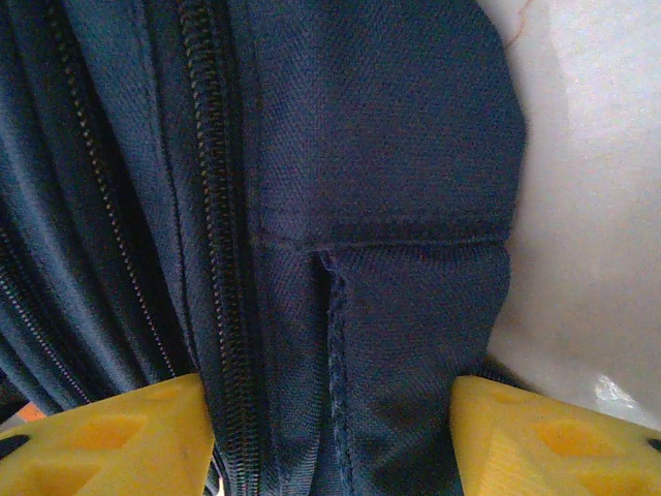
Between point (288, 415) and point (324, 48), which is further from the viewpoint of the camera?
point (288, 415)

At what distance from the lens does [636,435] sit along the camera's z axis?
64mm

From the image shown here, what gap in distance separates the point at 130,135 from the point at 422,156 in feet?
0.167

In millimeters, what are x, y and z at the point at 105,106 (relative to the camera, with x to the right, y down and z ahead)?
(-39, -25, 70)

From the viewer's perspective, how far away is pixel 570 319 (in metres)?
0.085

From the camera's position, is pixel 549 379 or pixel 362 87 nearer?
pixel 362 87

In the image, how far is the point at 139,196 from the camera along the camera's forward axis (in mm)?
76

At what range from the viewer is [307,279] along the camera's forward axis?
0.242 ft

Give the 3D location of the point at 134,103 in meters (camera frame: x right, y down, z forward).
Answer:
(-0.032, -0.024, 0.067)

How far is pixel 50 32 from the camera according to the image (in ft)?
0.228

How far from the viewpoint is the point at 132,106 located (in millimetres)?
67

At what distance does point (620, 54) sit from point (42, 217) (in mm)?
105

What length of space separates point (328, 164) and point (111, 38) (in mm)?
40

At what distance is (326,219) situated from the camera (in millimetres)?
69

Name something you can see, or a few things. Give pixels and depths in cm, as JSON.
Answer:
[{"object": "student bag", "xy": [362, 155], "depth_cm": 6.7}, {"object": "closed zipper", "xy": [222, 259], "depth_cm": 7.4}]

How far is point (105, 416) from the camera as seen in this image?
0.071 meters
